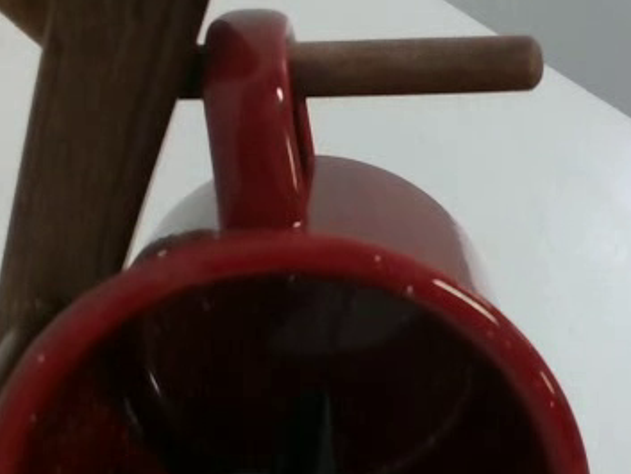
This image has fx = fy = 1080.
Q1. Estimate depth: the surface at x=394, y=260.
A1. 15.9 centimeters.

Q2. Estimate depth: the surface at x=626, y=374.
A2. 55.2 centimeters.

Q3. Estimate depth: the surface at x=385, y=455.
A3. 25.1 centimeters.

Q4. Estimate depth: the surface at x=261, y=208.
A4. 16.8 centimeters.

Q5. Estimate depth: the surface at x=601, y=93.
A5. 116.9 centimeters.

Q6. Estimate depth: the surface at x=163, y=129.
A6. 18.6 centimeters.

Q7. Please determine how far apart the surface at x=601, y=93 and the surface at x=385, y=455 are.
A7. 98.6 centimeters.

